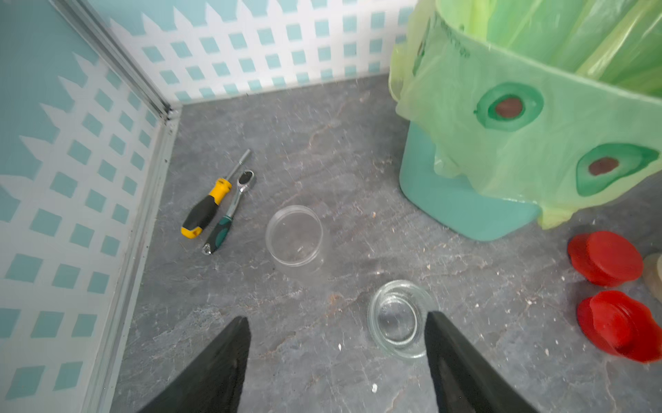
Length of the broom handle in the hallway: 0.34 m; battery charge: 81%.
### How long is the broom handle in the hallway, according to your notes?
The broom handle in the hallway is 0.34 m long.

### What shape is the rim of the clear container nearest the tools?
Round

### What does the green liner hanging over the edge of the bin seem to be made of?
Thin plastic

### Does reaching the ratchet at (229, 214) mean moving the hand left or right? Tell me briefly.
I'm going with left.

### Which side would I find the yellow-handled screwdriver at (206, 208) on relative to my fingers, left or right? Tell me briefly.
Left, as far as I can tell.

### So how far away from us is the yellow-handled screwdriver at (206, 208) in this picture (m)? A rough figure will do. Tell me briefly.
The depth is 0.39 m.

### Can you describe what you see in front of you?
A screwdriver and a ratchet lie on a grey marbled surface with two clear containers, some red round objects on the right, and a teal bin lined with a green avocado-print bag, beside white and teal patterned panels.

